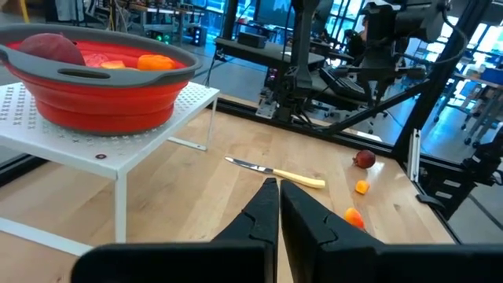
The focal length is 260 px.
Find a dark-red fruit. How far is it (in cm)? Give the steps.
Location: (364, 160)
Edges: (353, 159), (375, 159)
Size in pixels = 375 - 353 = 22 px
Real size ≈ 5.2 cm
Distance from the camera = focal length × real size / size in pixels = 260 × 5.2 / 22 = 61.5 cm
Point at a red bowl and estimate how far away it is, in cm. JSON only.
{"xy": [102, 101], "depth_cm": 22.4}
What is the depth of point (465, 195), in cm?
74.9
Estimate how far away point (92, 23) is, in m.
4.734
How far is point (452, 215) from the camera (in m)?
0.784
